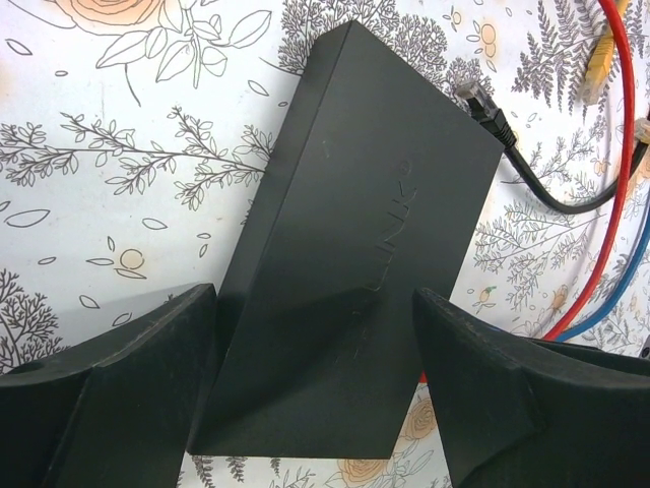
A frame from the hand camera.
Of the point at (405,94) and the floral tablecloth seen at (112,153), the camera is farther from the point at (405,94).
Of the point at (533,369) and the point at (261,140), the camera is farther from the point at (261,140).
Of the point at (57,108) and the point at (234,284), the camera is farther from the point at (234,284).
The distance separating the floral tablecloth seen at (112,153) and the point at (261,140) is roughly 5.2cm.
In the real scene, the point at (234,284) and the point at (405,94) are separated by 9.5cm, point to point.
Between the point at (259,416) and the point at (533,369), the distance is 10.0cm.
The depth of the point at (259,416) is 14.2cm.
